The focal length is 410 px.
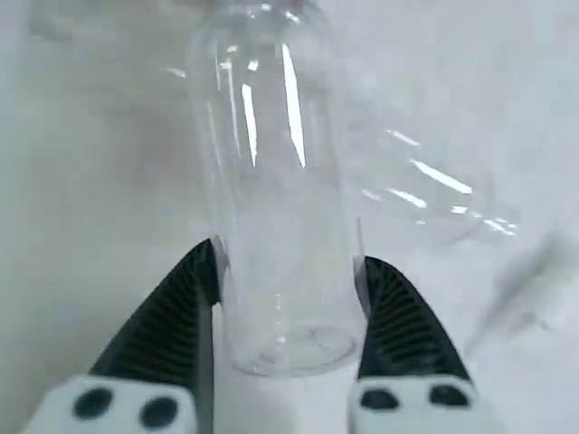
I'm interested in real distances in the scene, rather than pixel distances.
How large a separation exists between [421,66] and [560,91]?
0.227 feet

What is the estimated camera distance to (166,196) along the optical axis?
20.8 centimetres

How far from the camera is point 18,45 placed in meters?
0.203

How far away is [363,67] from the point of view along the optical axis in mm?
201

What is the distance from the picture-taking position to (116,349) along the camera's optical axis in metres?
0.088

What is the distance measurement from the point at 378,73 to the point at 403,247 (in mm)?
87

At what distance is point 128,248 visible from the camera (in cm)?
21.0

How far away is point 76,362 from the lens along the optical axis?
21.0cm

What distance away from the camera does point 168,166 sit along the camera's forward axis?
207 mm

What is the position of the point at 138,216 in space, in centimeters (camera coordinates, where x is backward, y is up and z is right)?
(-20.9, 0.0, -8.1)

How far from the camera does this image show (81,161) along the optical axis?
207 mm

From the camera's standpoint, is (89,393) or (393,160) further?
(393,160)

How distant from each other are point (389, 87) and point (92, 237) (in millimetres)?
168

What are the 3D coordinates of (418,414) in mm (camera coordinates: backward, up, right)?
(-72, -35, 21)

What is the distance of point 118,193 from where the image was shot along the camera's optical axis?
0.209m

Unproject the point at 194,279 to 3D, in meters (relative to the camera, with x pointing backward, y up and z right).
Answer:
(-0.114, -0.018, -0.029)

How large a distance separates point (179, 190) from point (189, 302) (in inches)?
4.42

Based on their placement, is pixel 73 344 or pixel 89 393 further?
pixel 73 344

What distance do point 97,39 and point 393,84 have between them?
0.148 meters

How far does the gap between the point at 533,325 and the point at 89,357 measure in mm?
226
